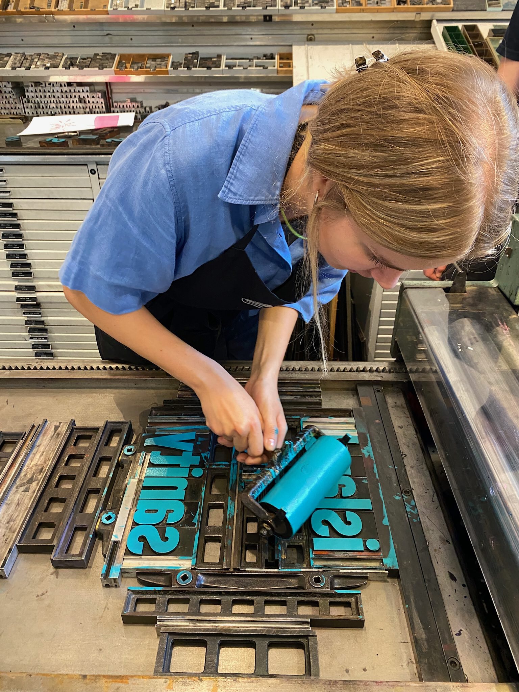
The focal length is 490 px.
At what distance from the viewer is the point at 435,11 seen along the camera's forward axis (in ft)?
8.32

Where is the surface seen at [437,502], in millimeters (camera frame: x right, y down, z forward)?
(393, 346, 1094)

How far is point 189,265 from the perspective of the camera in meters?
1.05

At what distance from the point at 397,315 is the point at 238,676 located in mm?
995

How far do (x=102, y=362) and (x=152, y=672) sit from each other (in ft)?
2.90

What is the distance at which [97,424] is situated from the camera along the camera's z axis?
1273mm

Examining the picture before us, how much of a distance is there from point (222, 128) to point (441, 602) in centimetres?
96

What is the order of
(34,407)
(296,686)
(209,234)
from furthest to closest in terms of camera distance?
1. (34,407)
2. (209,234)
3. (296,686)

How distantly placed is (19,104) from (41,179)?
30.0 inches

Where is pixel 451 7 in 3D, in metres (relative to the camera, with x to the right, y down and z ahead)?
(0.98, -1.73, 2.53)

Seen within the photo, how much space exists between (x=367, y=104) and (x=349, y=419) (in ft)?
2.47

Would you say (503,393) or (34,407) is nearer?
(503,393)

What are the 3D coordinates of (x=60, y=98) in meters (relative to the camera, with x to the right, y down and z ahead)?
(-1.15, -1.43, 2.85)

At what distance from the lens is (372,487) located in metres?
1.10

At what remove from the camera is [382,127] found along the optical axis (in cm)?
70

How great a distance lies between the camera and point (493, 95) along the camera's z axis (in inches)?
29.2

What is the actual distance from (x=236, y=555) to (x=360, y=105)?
821 millimetres

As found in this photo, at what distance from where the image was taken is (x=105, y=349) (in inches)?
60.9

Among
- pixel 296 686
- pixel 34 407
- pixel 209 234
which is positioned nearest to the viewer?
pixel 296 686

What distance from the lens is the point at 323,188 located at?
0.84m

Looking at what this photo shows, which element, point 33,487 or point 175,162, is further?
point 33,487

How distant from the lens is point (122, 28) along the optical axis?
8.82 ft
